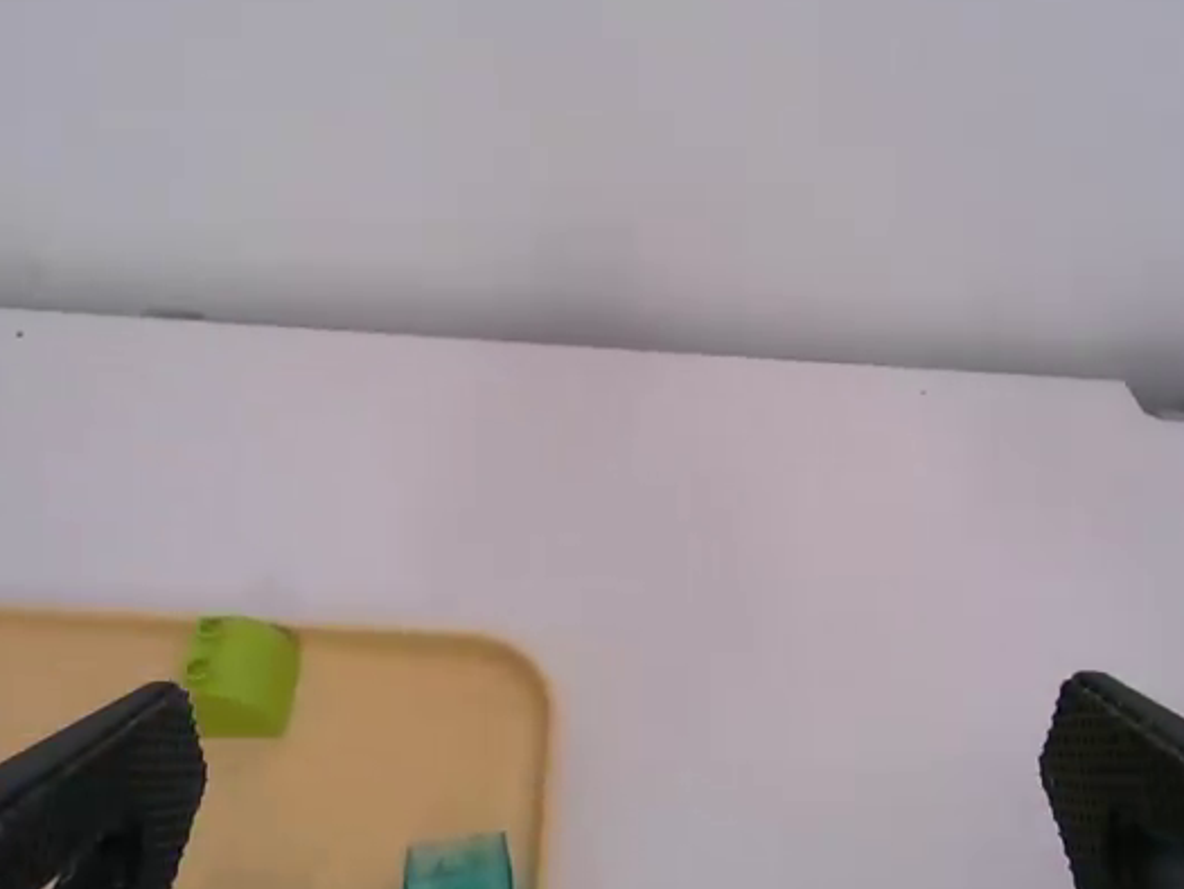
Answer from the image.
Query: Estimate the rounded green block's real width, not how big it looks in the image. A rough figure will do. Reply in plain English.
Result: I'd put it at 4 centimetres.
